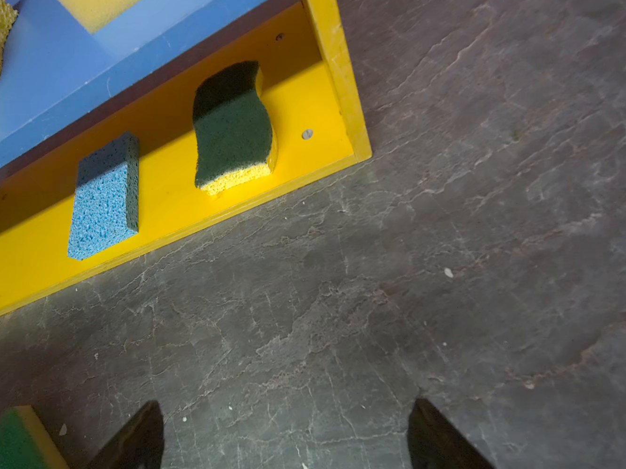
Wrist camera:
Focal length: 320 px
(1) What's nearer the fingertips, the blue sponge @ (105,207) or the green sponge @ (234,131)? Reply in plain English.
Solution: The closer one is the green sponge.
